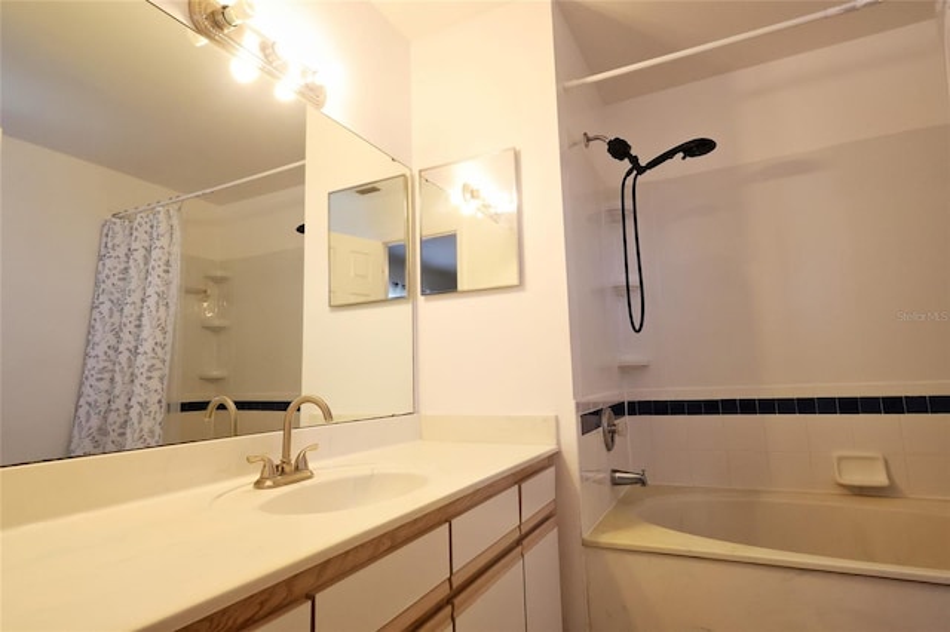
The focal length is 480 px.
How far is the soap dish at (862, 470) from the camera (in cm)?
195.4
